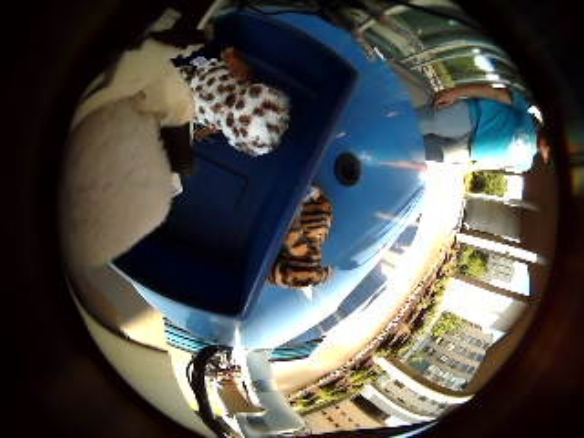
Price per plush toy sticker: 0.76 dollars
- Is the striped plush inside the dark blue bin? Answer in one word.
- No
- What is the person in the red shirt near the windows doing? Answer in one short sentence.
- The person's shirt is teal blue, not red, and they appear to be just standing near the table.
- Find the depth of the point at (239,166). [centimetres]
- Close to 19.3 cm.
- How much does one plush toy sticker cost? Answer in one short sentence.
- One plush toy sticker costs 0.76 dollars.
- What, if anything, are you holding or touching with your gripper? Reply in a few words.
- Apparently a fluffy white object
